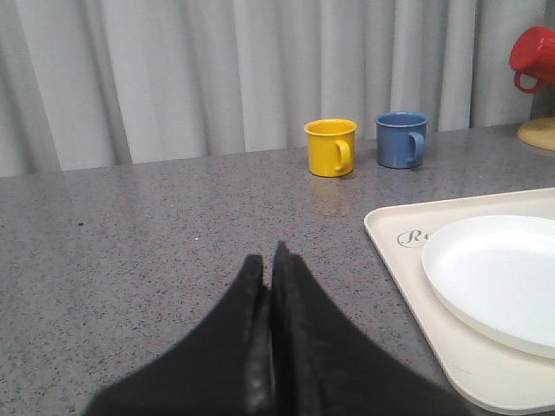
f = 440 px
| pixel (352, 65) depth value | 0.73 m |
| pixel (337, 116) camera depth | 0.76 m |
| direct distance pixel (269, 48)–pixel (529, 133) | 0.45 m |
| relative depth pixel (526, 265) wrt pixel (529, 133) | -0.31 m |
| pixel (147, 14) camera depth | 0.65 m |
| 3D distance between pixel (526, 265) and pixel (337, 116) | 0.43 m |
